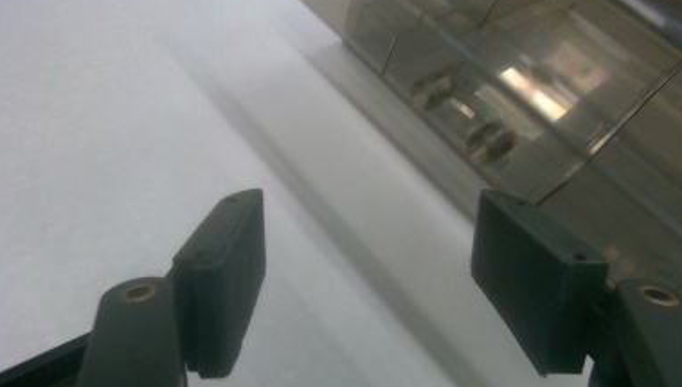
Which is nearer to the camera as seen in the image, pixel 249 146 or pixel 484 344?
pixel 484 344

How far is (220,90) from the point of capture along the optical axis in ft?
0.700

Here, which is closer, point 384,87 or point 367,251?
point 367,251

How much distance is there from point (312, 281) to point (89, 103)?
138 mm

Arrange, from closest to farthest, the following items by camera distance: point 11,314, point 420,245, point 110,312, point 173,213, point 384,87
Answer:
point 110,312 → point 11,314 → point 173,213 → point 420,245 → point 384,87

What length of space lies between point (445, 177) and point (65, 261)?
0.184 metres

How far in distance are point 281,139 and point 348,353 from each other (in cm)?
11.1

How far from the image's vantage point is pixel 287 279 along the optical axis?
0.167 meters

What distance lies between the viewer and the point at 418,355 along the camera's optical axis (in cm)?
16.5

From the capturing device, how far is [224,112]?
20.6cm

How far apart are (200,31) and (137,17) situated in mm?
36

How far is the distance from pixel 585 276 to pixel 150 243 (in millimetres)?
152

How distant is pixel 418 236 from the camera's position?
0.196 meters

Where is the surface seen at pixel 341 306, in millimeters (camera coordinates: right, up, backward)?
(0, -48, -167)

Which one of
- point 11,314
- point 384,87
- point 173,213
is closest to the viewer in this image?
point 11,314

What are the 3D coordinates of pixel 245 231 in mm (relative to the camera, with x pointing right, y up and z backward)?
(-20, -8, -82)

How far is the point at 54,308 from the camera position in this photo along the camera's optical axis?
5.42 inches

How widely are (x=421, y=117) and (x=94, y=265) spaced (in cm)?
18.8

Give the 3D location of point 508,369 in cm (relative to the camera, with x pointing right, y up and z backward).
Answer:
(7.3, -7.7, -17.2)

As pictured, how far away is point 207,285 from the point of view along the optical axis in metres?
0.066

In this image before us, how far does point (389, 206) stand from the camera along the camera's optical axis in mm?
202

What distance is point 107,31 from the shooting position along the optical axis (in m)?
0.215

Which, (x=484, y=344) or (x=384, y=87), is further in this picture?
(x=384, y=87)
